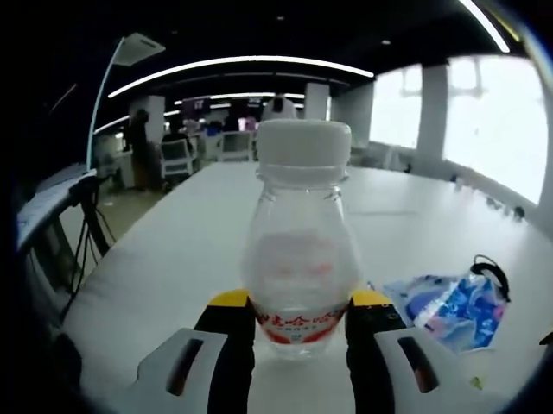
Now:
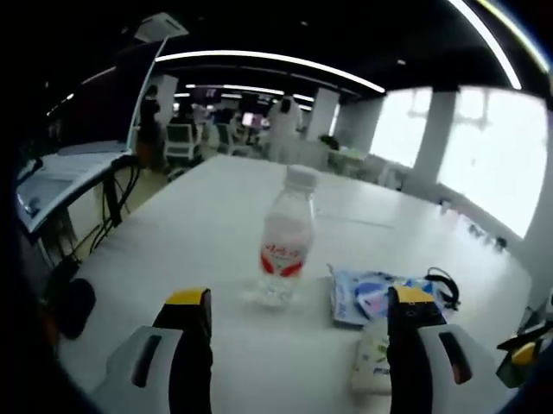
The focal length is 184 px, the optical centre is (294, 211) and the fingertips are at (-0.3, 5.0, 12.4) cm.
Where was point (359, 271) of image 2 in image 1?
[402, 280]
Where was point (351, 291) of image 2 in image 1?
[402, 314]
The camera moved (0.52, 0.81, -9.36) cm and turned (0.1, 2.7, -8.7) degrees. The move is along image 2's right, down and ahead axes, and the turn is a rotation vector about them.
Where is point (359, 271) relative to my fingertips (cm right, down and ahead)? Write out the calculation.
Same point in image 1: (402, 280)
Lens distortion: too large to triangulate
Depth ≈ 30.6 cm
Right of the camera ≈ 11.6 cm
Down from the camera ≈ 10.7 cm
Offset = (right, down, depth) − fingertips = (11.6, 10.7, 30.6) − (-0.3, 5.0, 12.4) = (11.9, 5.7, 18.2) cm
Between the fingers? no
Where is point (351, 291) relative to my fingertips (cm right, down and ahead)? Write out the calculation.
Same point in image 1: (402, 314)
Lens distortion: too large to triangulate
Depth ≈ 25.8 cm
Right of the camera ≈ 8.8 cm
Down from the camera ≈ 12.5 cm
Offset = (right, down, depth) − fingertips = (8.8, 12.5, 25.8) − (-0.3, 5.0, 12.4) = (9.1, 7.5, 13.4) cm
Between the fingers? no
